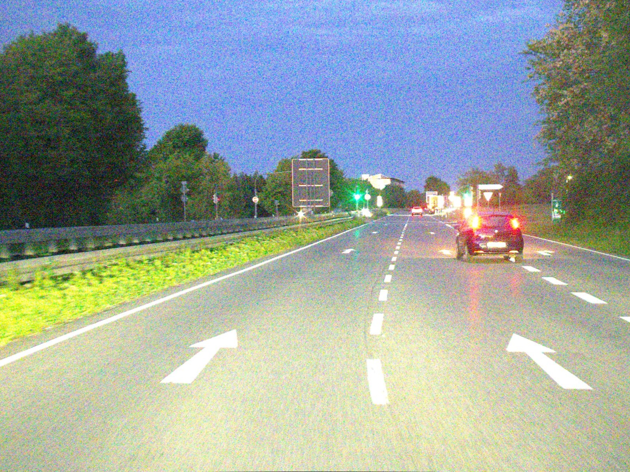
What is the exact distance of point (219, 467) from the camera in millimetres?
7974

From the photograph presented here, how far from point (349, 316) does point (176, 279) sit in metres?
7.03

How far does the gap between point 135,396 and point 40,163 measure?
59.4 meters

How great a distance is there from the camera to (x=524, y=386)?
1182 centimetres

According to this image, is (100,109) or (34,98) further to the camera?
(100,109)

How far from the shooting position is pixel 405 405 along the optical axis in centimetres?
1060

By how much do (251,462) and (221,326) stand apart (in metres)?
8.80

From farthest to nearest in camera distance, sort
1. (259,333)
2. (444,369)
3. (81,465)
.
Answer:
(259,333), (444,369), (81,465)

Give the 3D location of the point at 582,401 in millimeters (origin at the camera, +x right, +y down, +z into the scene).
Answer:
(2136, 1313, 10786)

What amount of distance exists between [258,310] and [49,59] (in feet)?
185

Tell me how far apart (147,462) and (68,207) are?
6846cm

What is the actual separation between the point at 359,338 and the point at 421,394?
4.60 meters

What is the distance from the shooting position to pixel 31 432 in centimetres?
906

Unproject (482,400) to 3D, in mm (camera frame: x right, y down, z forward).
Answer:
(1367, 1334, 11036)

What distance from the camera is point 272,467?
7.95m

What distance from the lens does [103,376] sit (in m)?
11.9

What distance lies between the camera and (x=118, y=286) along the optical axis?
20325 millimetres

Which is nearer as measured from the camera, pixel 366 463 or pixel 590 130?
pixel 366 463

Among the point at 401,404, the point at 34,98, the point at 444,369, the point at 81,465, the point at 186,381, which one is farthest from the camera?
the point at 34,98

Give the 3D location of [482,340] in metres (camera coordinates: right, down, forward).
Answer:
(1.98, 1.23, 15.95)

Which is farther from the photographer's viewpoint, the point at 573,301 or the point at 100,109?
the point at 100,109

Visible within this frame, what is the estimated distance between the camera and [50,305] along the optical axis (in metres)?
16.2

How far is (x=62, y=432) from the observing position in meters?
9.05
